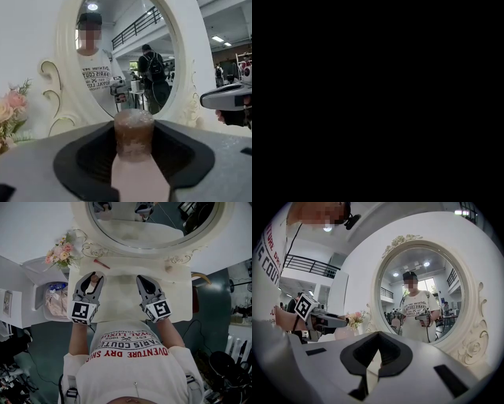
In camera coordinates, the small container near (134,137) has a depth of 111 millimeters.
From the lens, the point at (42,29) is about 185 millimeters away.
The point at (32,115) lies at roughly 210 millimeters from the camera.
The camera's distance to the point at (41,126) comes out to 223 millimeters.
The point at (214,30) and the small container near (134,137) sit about 4885 millimeters from each other.
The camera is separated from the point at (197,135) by 75 millimeters.
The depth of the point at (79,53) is 245 millimeters.
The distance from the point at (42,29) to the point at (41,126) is 226 millimeters.
